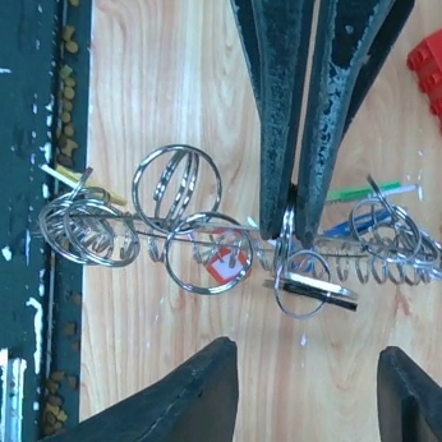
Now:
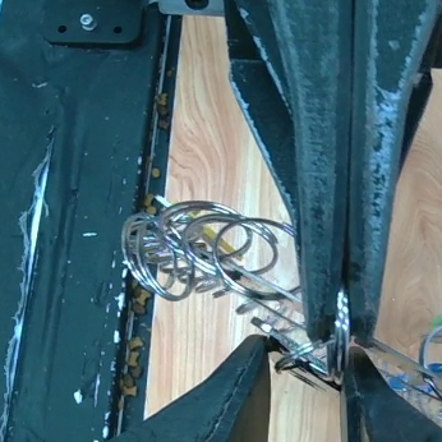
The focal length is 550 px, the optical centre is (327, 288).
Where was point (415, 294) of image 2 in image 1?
[356, 165]
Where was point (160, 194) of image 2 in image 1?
[83, 29]
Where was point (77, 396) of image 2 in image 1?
[6, 253]
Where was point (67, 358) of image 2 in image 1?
out of view
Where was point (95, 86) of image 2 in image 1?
out of view
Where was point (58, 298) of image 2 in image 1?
out of view
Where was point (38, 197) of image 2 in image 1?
out of view
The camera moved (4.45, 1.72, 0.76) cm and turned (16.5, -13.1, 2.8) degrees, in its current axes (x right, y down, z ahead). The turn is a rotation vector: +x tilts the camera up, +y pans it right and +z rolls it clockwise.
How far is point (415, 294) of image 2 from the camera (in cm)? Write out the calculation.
In image 1: (356, 165)
Lens distortion: small
With the camera's turn undone = (356, 165) rotated by (-16.5, 13.1, -2.8) degrees = (482, 320)
Disparity in x = 482 - 415 = 67 px
Pixels from centre = 482 - 327 = 155 px
Depth = (focal length * move right - pixels from centre * move ahead) / disparity = (550 * 4.45 - 155 * 0.76) / 67 = (2447.5 - 117.8) / 67 = 2329.7 / 67 = 34.8 cm
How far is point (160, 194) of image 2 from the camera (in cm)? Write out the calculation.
In image 1: (83, 29)
Lens distortion: small
With the camera's turn undone = (83, 29) rotated by (-16.5, 13.1, -2.8) degrees = (229, 222)
Disparity in x = 229 - 160 = 69 px
Pixels from centre = 229 - 327 = -98 px
Depth = (focal length * move right - pixels from centre * move ahead) / disparity = (550 * 4.45 - (-98) * 0.76) / 69 = (2447.5 - (-74.48)) / 69 = 2521.98 / 69 = 36.6 cm
